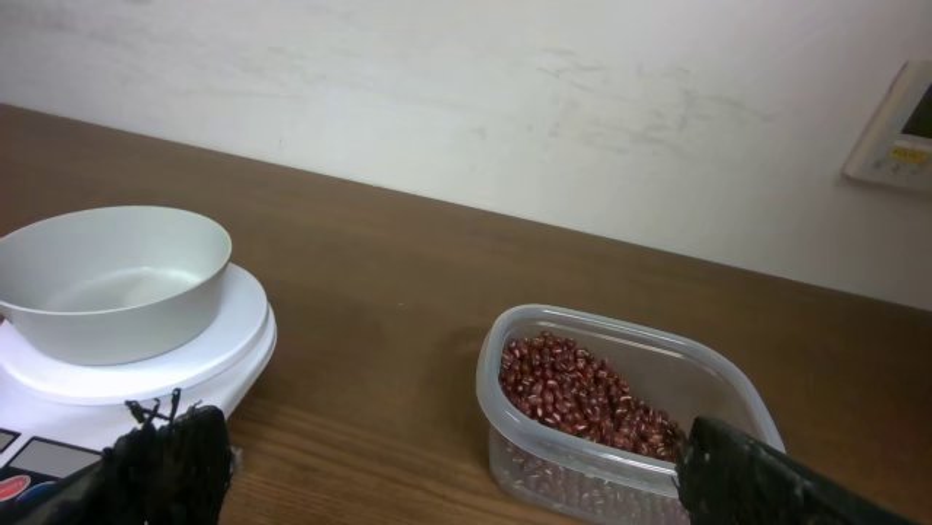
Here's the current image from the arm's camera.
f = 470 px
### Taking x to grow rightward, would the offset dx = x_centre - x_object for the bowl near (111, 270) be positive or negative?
positive

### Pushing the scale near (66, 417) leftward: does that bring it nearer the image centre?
no

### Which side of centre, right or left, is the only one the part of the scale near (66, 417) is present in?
left

